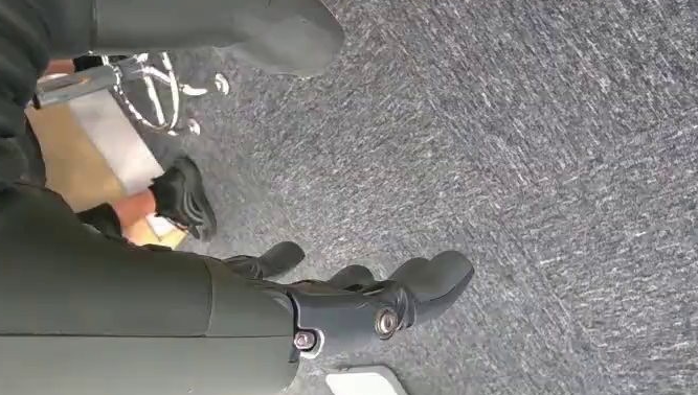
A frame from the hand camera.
Please tell me the depth of the spot at [404, 234] as seen from the camera. Measure in meters.

I'd say 0.850 m.

What's the distance from my viewpoint to the spot at [167, 237] (meters)?

Looks like 1.381 m.

Please tell me the depth of the spot at [676, 122] as seen from the camera. Measure in meters.

I'd say 0.505 m.

How far into the scene is the spot at [567, 158], counting from the camera (meters)?

About 0.599 m from the camera.

Need the farther of the spot at [558, 375] and the spot at [91, 184] from the camera.

Farther: the spot at [91, 184]

